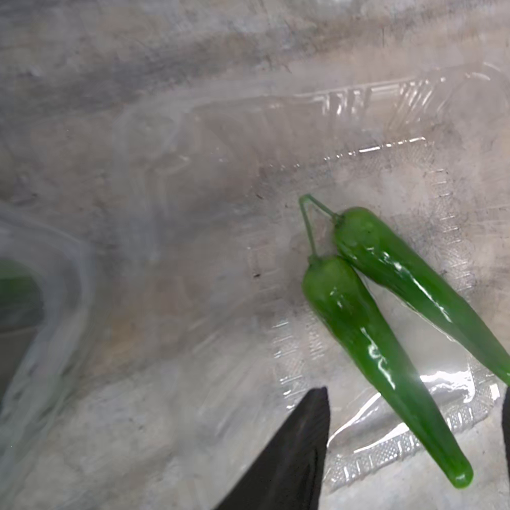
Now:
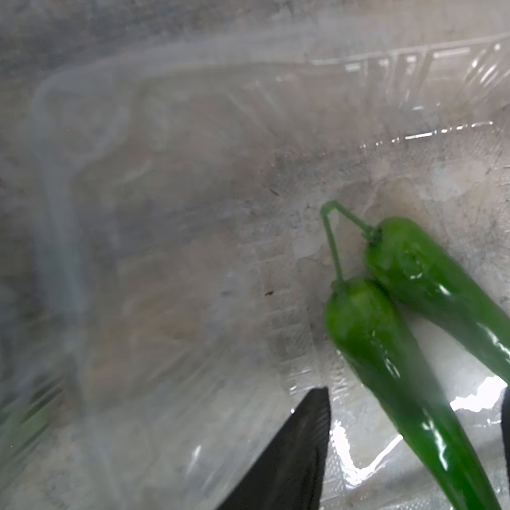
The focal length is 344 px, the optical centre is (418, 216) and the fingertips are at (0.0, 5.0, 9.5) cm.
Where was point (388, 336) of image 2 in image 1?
[354, 297]
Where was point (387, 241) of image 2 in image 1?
[348, 223]
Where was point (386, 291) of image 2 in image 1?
[350, 261]
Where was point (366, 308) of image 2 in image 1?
[336, 273]
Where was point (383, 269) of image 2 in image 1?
[347, 244]
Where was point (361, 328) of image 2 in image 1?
[332, 290]
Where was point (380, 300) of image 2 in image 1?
[345, 268]
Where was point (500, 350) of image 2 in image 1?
[441, 309]
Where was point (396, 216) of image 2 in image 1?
[355, 206]
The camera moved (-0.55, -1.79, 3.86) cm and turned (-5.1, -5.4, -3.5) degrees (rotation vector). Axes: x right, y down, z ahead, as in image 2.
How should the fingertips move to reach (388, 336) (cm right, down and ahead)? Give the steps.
In image 1: (354, 297)
Lens distortion: small
With the camera's turn undone = (354, 297) rotated by (5.1, 5.4, 3.5) degrees = (384, 261)
Shift in y = 261 - 336 = -75 px
Pixels from centre = 261 - 216 = 45 px
Depth = (focal length * move down - pixels from centre * move ahead) / shift = (344 * (-1.79) - 45 * 3.86) / (-75) = (-615.76 - 173.7) / (-75) = -789.46 / (-75) = 10.5 cm
Right of the camera ~ -0.9 cm
Down from the camera ~ 3.4 cm
Offset = (right, down, depth) - fingertips = (-0.9, 3.4, 10.5) - (0.0, 5.0, 9.5) = (-0.9, -1.6, 1.0) cm
Would closing now pinch that exact spot? no
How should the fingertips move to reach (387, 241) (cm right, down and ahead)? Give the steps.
In image 1: (348, 223)
Lens distortion: small
With the camera's turn undone = (348, 223) rotated by (5.1, 5.4, 3.5) degrees = (382, 189)
Shift in y = 189 - 241 = -52 px
Pixels from centre = 189 - 216 = -27 px
Depth = (focal length * move down - pixels from centre * move ahead) / shift = (344 * (-1.79) - (-27) * 3.86) / (-52) = (-615.76 - (-104.22)) / (-52) = -511.54 / (-52) = 9.8 cm
Right of the camera = (x - centre x) * depth / focal length = (387 - 418) * 9.8 / 344 = -0.9 cm
Down from the camera = (y - centre y) * depth / focal length = (241 - 216) * 9.8 / 344 = 0.7 cm
Offset = (right, down, depth) - fingertips = (-0.9, 0.7, 9.8) - (0.0, 5.0, 9.5) = (-0.9, -4.3, 0.3) cm
Would closing now pinch that exact spot? no
